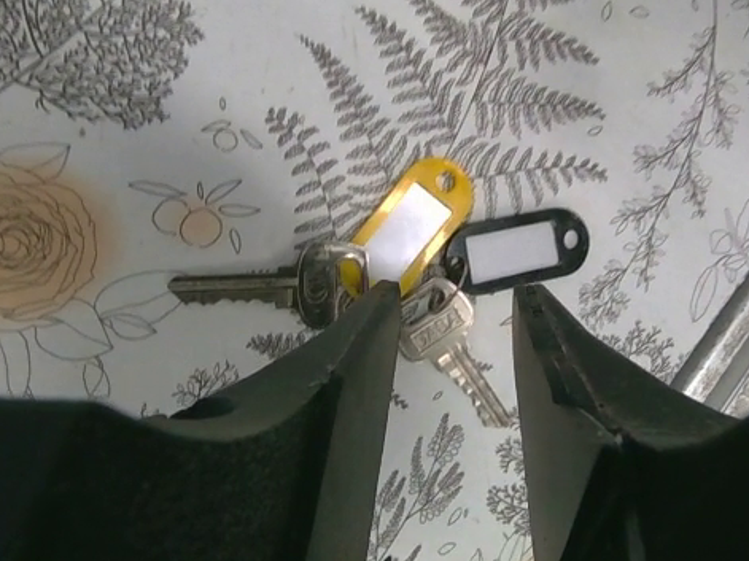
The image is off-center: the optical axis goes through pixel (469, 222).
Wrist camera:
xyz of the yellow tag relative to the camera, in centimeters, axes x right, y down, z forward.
(-1.2, -0.5, 18.2)
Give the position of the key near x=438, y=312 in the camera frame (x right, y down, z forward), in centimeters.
(-0.9, 2.7, 18.6)
